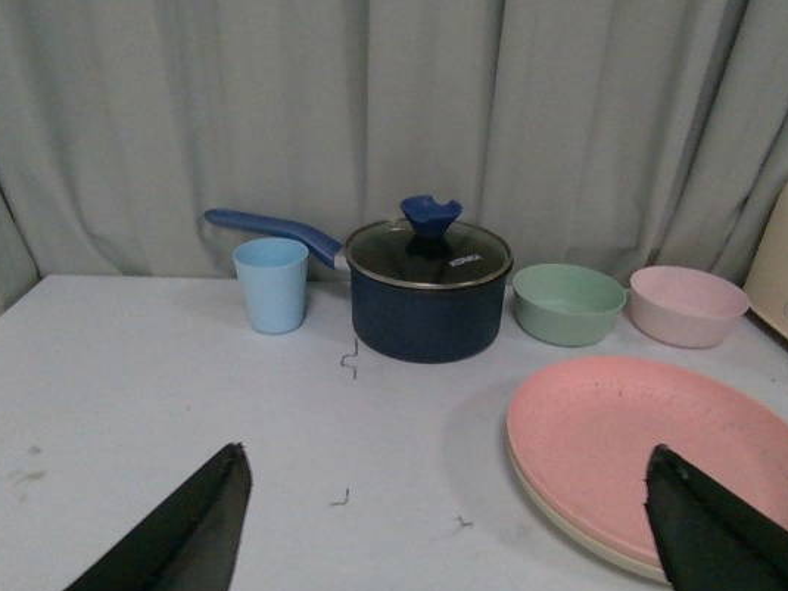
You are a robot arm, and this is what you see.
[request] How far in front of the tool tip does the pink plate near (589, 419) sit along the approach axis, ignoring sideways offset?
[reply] 12.3in
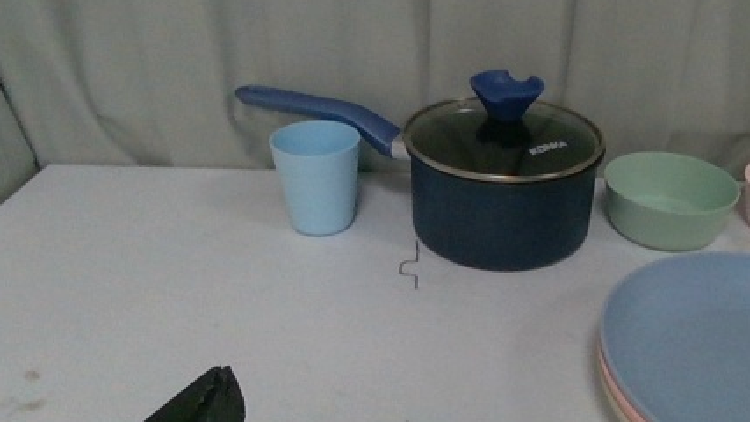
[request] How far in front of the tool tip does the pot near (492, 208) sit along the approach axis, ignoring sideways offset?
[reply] 15.8in
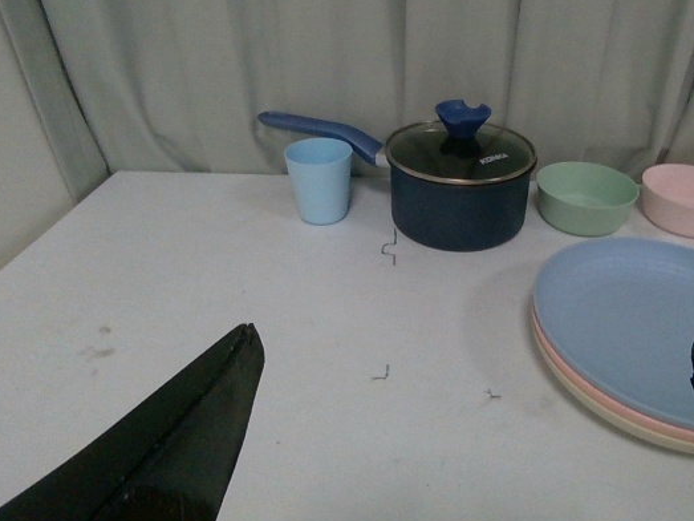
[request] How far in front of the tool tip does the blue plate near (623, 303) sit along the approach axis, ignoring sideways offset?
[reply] 12.2in
